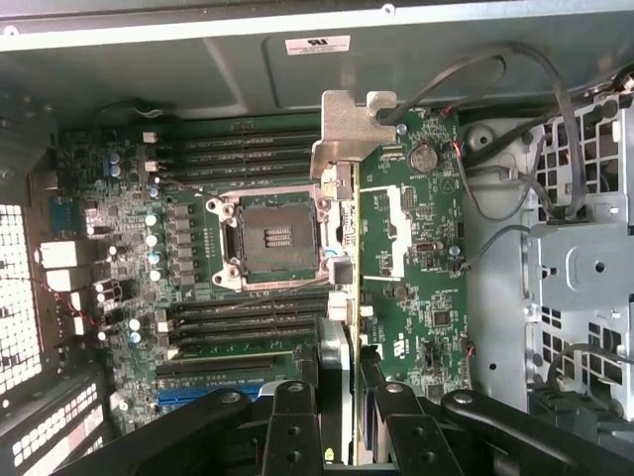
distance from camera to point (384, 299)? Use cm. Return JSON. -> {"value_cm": 30.1}
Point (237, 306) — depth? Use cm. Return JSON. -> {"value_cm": 29.3}
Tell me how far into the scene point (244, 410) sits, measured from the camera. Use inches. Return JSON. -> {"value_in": 3.9}
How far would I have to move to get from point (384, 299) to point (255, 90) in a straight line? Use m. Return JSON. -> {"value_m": 0.176}
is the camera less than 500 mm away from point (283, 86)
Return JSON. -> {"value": true}
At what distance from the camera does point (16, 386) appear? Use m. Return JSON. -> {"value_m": 0.238}
